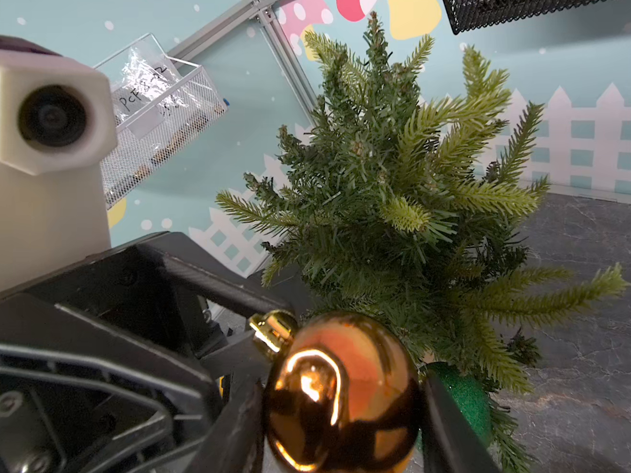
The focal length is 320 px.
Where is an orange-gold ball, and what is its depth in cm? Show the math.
Location: (341, 408)
Edge pixels: (264, 412), (419, 398)
Apparent size = √((419 − 264)² + (412 − 398)²) = 156 px
Physical size ≈ 3.9 cm
Distance = focal length × physical size / apparent size = 320 × 3.9 / 156 = 8.0 cm
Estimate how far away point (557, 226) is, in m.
0.501
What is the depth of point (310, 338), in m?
0.084
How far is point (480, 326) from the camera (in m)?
0.228
